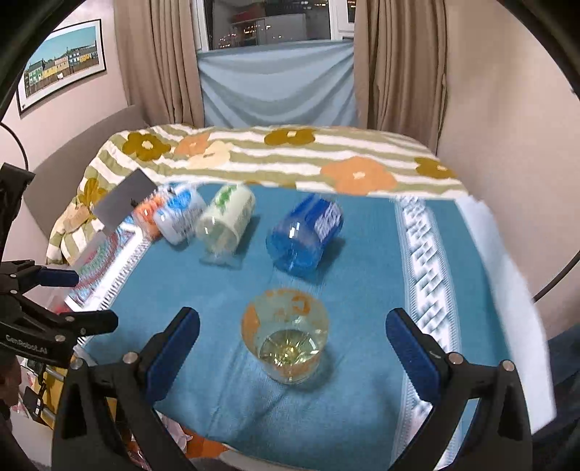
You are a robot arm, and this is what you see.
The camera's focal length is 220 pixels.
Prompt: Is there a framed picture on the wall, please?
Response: Yes, there is.

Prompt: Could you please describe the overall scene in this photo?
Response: A blue-topped surface holds a clear glass-like cup near the front and a row of bottle- or can-like objects farther back. Behind it are a striped, flowered cloth and a window with curtains, and a framed picture hangs on the left wall. Dark gripper parts are visible along the bottom and left edges.

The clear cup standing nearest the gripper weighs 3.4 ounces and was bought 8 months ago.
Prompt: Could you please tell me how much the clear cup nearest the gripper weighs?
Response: The clear cup weighs 3.4 ounces.

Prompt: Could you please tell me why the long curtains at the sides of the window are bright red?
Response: The long curtains are actually a brownish beige, not bright red.

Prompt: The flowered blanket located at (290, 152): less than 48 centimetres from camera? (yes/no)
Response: no

